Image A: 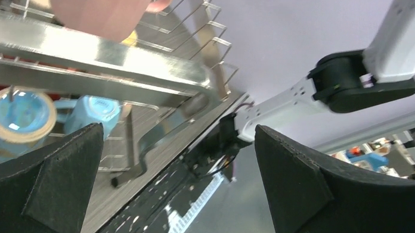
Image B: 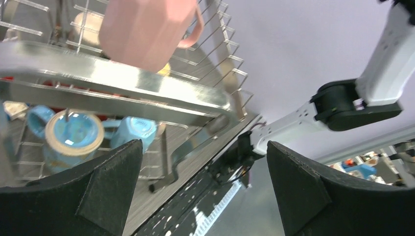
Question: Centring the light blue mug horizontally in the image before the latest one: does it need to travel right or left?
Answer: right

